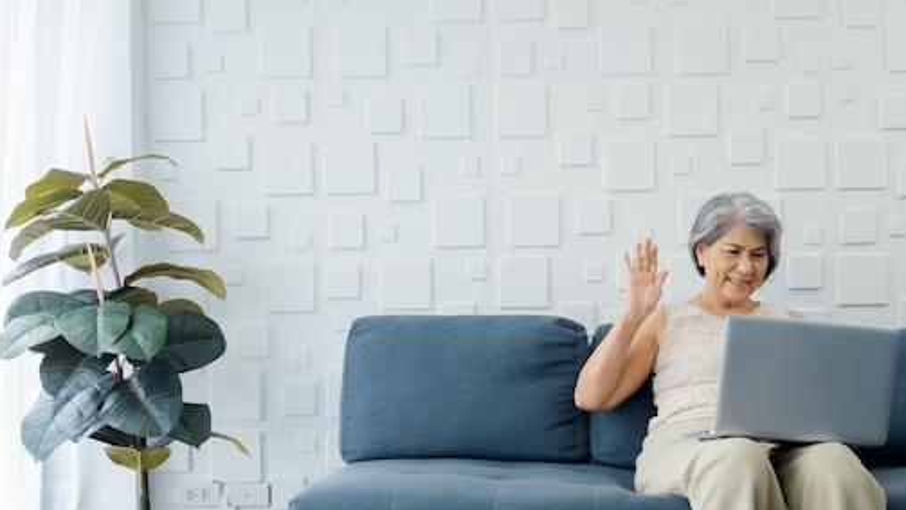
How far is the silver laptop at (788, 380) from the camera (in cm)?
197.4
